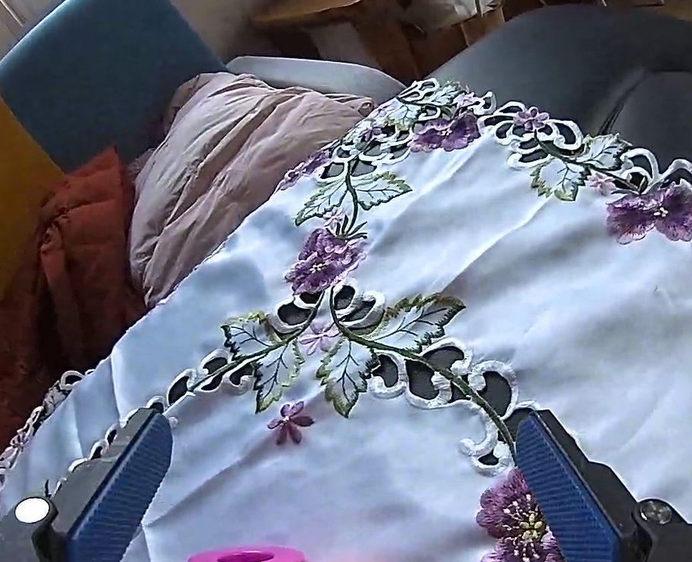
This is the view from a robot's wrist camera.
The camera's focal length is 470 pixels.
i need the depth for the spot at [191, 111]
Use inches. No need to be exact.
25 inches
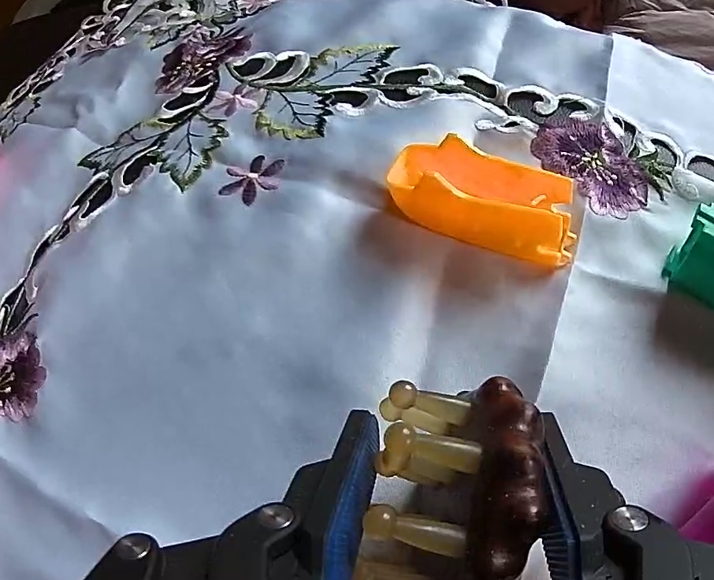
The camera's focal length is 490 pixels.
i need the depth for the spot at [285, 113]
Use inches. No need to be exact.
9 inches
